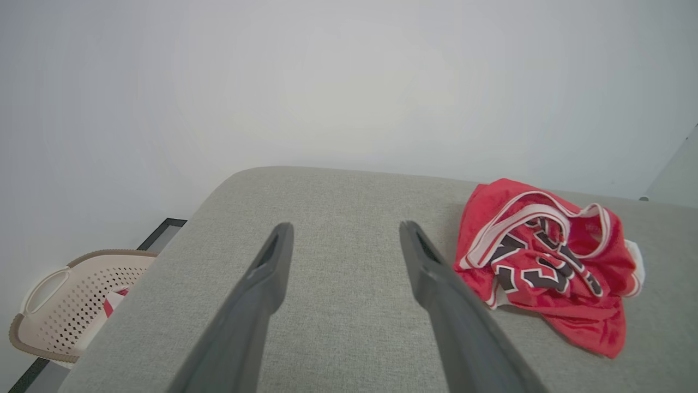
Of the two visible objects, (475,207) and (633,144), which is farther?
(633,144)

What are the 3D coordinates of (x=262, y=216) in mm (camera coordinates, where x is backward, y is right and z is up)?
(-403, -133, -43)

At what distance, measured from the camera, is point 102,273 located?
0.62m

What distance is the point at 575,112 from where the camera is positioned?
0.58 metres

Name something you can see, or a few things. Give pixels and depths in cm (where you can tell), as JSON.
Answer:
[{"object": "small red-and-white cloth", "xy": [112, 302]}, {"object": "beige perforated basket", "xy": [66, 305], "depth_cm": 54.5}]

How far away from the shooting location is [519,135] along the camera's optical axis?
2.029ft

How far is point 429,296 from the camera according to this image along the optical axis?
0.08 metres

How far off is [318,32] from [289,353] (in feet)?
1.76

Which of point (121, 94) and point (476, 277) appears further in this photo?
point (121, 94)

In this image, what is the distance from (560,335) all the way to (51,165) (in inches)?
37.50

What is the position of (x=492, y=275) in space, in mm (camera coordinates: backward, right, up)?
(-276, 144, -89)

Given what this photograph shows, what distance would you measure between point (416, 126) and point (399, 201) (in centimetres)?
25.9

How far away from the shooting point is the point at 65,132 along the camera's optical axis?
61.3 centimetres

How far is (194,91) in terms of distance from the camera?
0.60 m

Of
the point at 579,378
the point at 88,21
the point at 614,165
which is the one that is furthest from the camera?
the point at 614,165

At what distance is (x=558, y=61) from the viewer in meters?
0.53

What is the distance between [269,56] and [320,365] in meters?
0.56

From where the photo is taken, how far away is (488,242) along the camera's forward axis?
0.28 meters
